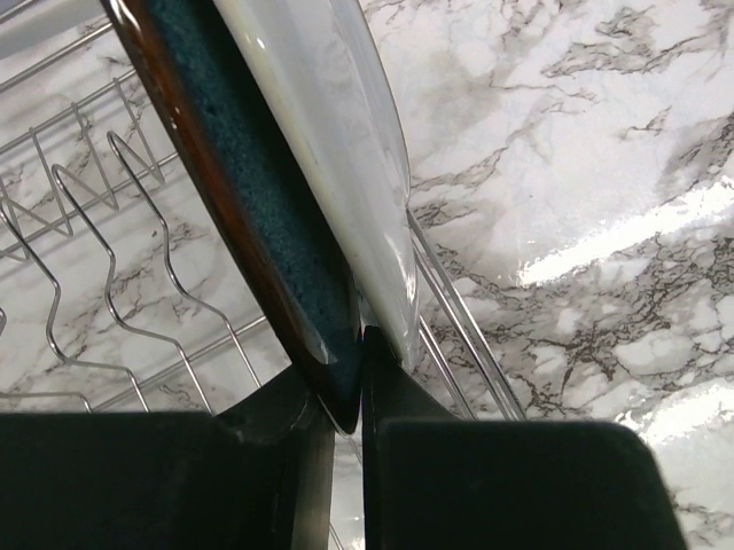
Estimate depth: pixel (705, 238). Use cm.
Roughly 24.7 centimeters from the viewpoint.
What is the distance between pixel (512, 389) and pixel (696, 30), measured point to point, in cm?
23.6 centimeters
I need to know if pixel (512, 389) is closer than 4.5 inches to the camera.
Nope
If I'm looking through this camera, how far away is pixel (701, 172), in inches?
9.9 inches from the camera.
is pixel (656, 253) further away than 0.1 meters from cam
Yep
